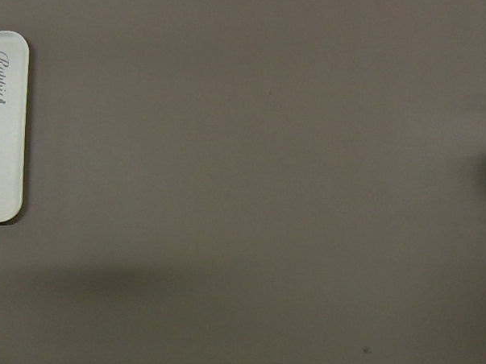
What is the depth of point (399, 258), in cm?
84.9
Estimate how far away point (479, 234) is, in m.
0.85
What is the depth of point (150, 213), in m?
0.86
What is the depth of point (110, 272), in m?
0.85
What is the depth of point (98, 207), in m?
0.86
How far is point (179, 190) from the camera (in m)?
0.87
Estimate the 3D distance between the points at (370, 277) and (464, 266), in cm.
14.6
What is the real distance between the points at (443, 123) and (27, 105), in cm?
65.9
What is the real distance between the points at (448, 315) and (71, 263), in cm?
58.4
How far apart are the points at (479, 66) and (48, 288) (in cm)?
76.3
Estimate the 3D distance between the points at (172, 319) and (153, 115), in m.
0.32
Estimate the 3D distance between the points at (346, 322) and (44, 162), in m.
0.53
